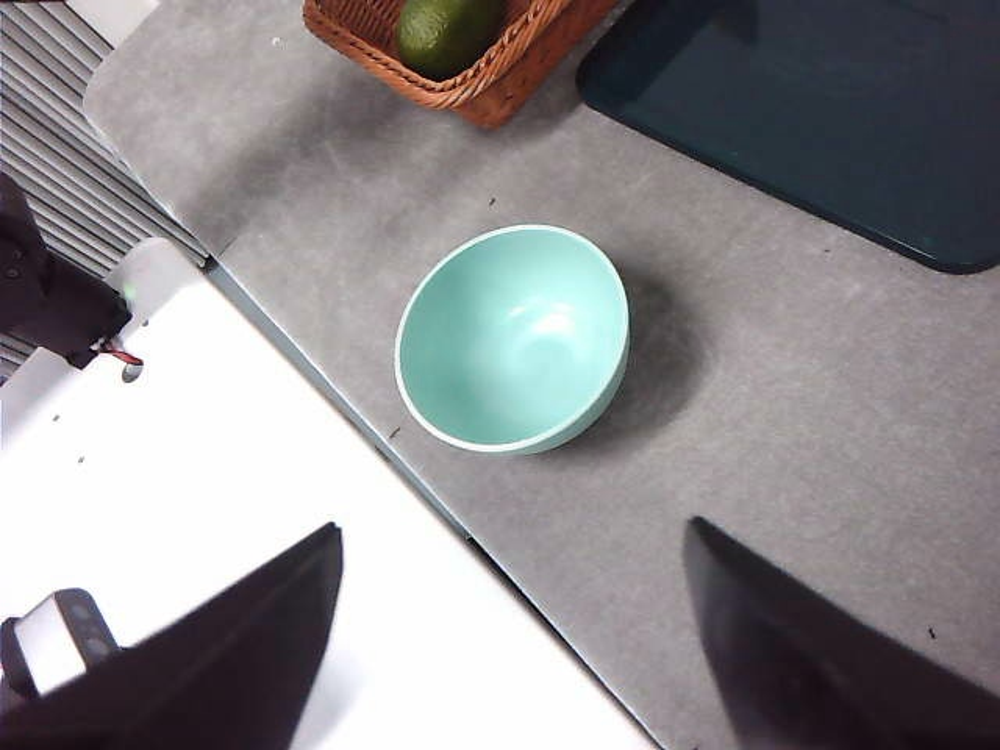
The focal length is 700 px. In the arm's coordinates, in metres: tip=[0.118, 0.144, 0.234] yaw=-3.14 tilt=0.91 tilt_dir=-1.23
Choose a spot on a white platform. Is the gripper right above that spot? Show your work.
White platform: at (203, 514)
Going straight down, the gripper lands at: (710, 655)
Error right in the picture ≈ -0.291 m
Error up in the picture ≈ 0.085 m
Picture right, in the arm's axes = (cos(yaw), sin(yaw)) = (cos(-3.14), sin(-3.14)) = (-1.000, -0.002)
Picture up, in the arm's axes = (-sin(yaw), cos(yaw)) = (0.002, -1.000)
Move = error right × picture right + error up × picture up = -0.291 × (-1.000, -0.002) + 0.085 × (0.002, -1.000) = (0.291, -0.084) m
Goal = tip + move = (0.118, 0.144) + (0.291, -0.084) = (0.409, 0.060) m
Length of the move = √(0.291² + (-0.084)²) = 0.303 m
Lined up (within 0.02 m)? 0.303 ≥ 0.02, so no
